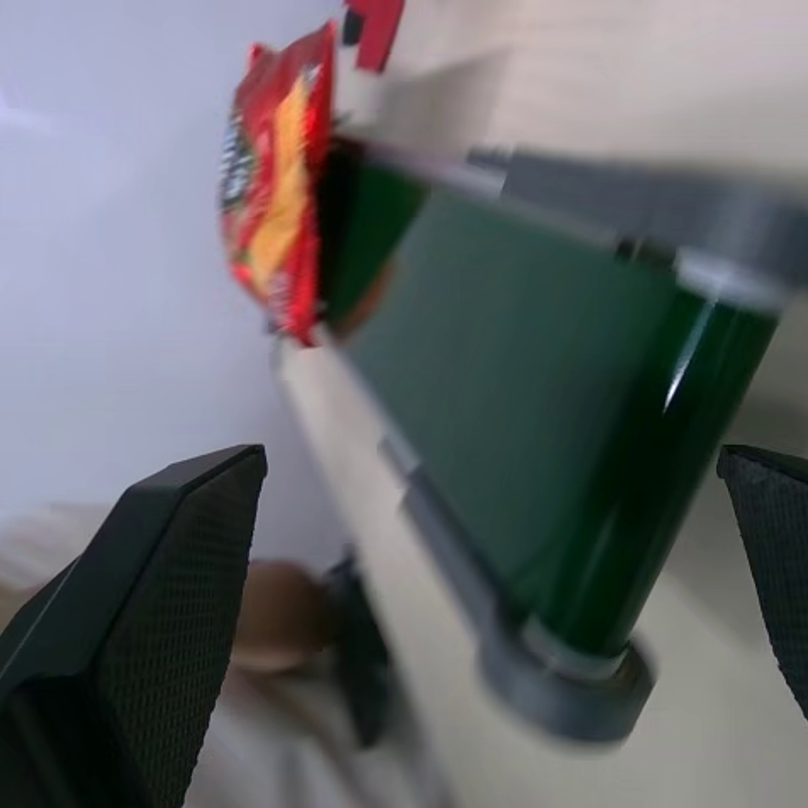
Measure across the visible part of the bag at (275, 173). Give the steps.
Physical size ~ 13.8 cm
Endpoints: (265, 311), (285, 47)
Size in the image = sqrt((285 - 265)**2 + (311 - 47)**2) = 265 px
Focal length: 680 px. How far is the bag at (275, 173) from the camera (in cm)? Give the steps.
Depth = focal length * physical size / size in the image = 680 * 13.8 / 265 = 35.4 cm
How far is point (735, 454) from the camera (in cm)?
9.7
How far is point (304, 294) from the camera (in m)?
0.329
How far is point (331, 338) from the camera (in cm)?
30.9
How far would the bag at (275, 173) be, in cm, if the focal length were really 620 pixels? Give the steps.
Depth = focal length * physical size / size in the image = 620 * 13.8 / 265 = 32.3 cm
